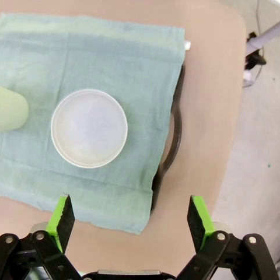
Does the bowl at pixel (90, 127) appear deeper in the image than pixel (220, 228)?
yes
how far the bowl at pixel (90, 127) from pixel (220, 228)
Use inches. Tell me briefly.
distance from the bowl at pixel (90, 127) to pixel (220, 228) is roughly 10.9 inches
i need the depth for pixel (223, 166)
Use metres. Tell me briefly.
The range from the camera to pixel (223, 166) is 0.364 metres.
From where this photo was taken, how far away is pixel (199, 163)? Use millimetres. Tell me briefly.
Looking through the camera, pixel (199, 163) is about 363 millimetres away.
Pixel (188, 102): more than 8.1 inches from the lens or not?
yes
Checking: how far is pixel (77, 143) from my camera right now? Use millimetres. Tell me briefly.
The distance from the camera to pixel (77, 143) is 339 millimetres.
